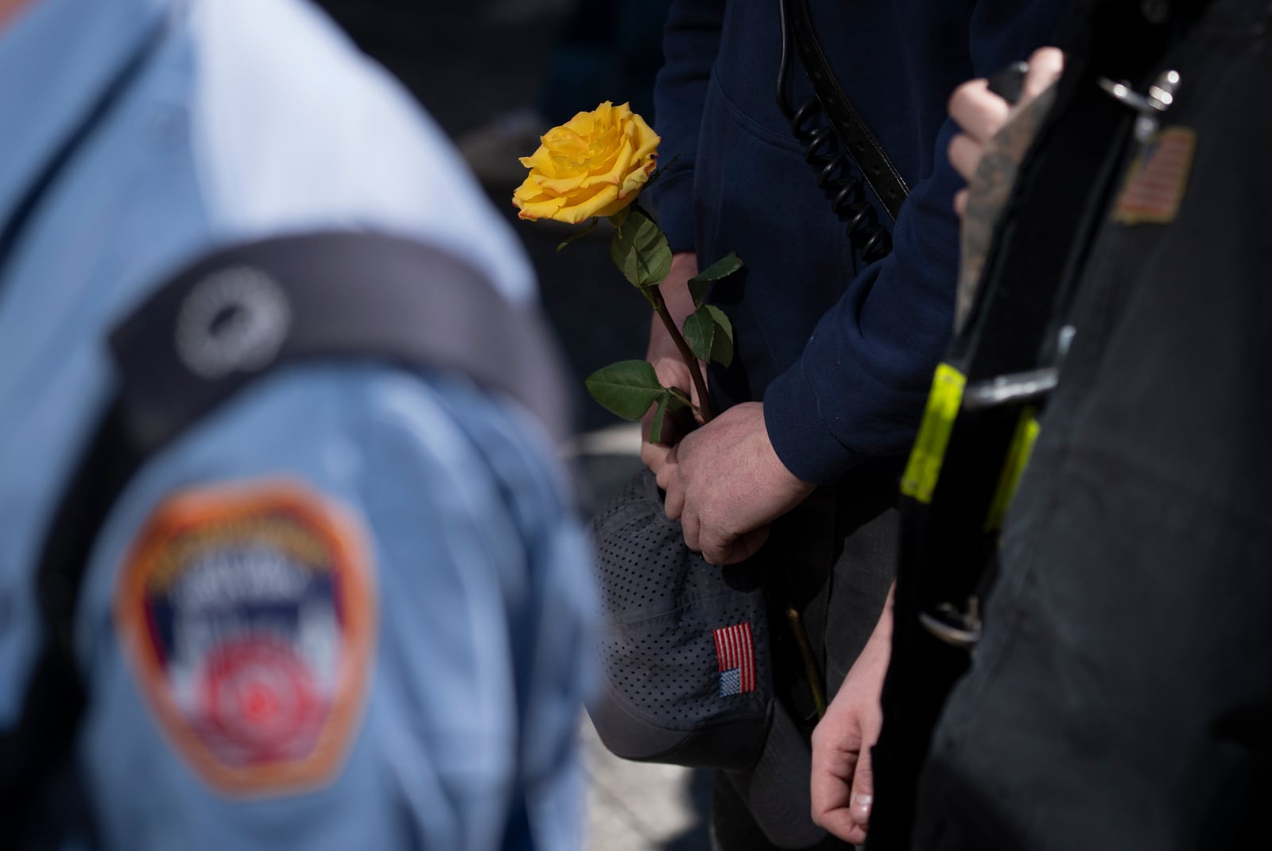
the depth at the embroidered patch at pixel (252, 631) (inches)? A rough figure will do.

25 inches, roughly.

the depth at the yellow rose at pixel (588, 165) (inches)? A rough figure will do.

43 inches, roughly.

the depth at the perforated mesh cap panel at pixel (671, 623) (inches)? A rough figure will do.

45 inches, roughly.

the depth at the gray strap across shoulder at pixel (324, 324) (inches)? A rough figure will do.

25 inches, roughly.

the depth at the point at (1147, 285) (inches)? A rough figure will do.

31 inches, roughly.

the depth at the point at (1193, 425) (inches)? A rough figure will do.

30 inches, roughly.

